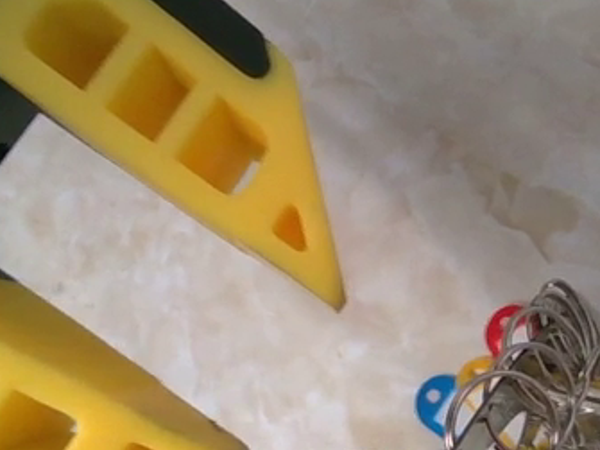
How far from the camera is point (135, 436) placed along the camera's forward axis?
96mm

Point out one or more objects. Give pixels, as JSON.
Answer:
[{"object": "keyring", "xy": [548, 397]}]

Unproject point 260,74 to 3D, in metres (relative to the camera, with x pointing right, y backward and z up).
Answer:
(-0.005, -0.100, 0.021)

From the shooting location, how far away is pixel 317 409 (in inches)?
11.54

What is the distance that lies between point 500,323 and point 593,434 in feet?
0.18

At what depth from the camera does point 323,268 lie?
10.3cm

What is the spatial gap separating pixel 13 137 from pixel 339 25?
24.9 cm

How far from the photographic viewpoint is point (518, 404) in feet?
0.84

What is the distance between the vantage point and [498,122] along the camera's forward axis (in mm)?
312

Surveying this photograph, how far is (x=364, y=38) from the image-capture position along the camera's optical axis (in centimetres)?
35.8

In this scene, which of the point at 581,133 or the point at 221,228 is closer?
the point at 221,228

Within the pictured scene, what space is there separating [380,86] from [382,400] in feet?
0.49

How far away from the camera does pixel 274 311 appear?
0.32 m

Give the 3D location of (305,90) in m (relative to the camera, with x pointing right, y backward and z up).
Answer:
(0.003, -0.359, 0.068)

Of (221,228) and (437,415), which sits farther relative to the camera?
(437,415)

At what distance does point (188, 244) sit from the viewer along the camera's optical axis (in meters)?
0.35

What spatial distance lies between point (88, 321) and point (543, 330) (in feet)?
0.70

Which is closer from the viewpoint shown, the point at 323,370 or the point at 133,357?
the point at 323,370
